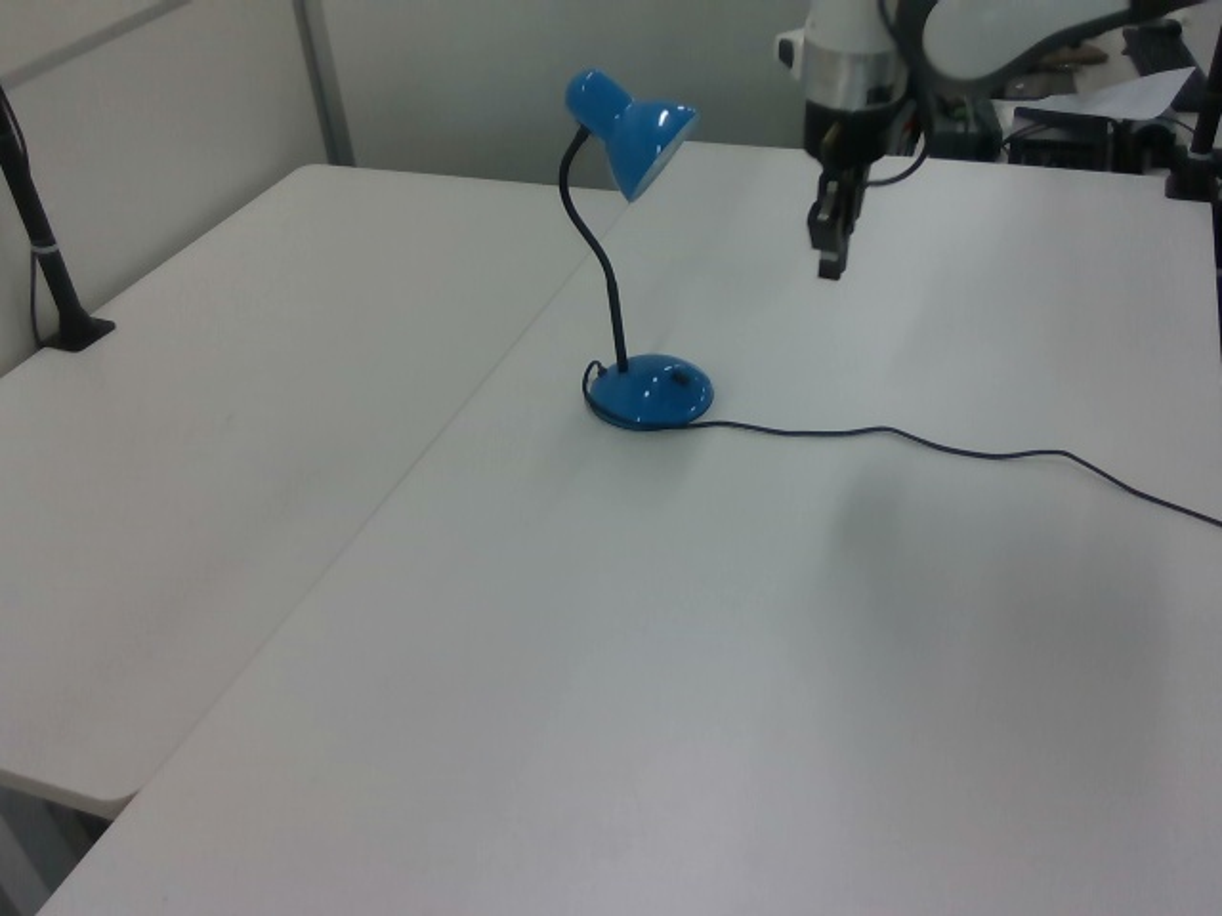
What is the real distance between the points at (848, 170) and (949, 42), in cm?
19.3
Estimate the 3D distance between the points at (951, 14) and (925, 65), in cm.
4.4
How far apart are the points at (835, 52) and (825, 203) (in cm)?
13.1
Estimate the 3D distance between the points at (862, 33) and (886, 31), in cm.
2.0
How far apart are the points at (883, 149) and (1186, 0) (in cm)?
26.8
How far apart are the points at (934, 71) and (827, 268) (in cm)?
27.0
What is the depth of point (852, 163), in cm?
99.3
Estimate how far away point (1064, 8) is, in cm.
79.2
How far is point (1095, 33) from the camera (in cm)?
80.2
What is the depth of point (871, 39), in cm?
91.6
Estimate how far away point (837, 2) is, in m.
0.906
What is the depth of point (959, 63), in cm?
82.1
